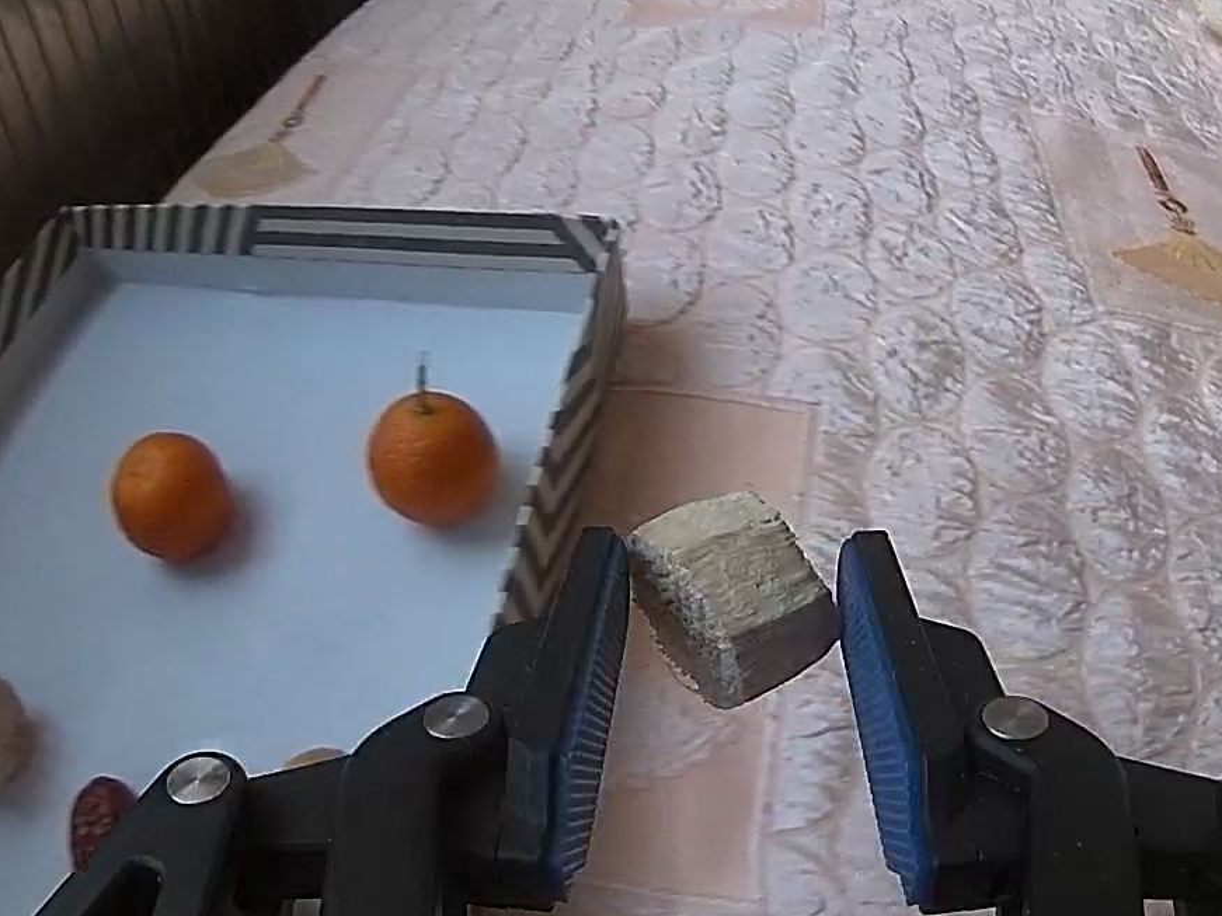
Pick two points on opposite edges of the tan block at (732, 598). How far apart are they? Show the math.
Actual size ≈ 2.9 cm
Edges: (682, 506), (781, 685)
Size in pixels = √((781 − 682)² + (685 − 506)²) = 205 px
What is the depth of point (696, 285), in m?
0.275
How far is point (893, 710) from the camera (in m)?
0.083
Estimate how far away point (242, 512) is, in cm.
20.8
